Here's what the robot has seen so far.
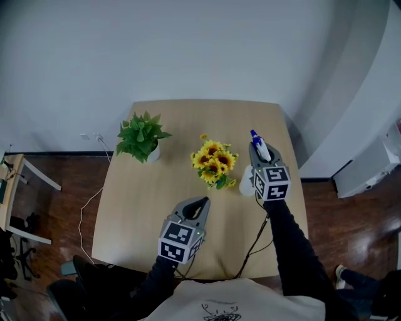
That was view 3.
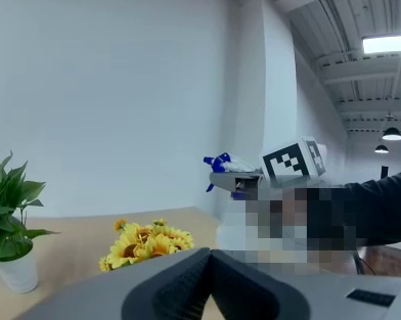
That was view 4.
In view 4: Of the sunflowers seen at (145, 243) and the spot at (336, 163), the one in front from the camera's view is the sunflowers seen at (145, 243).
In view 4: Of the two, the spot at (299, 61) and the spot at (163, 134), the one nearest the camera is the spot at (163, 134).
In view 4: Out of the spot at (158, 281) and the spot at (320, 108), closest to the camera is the spot at (158, 281).
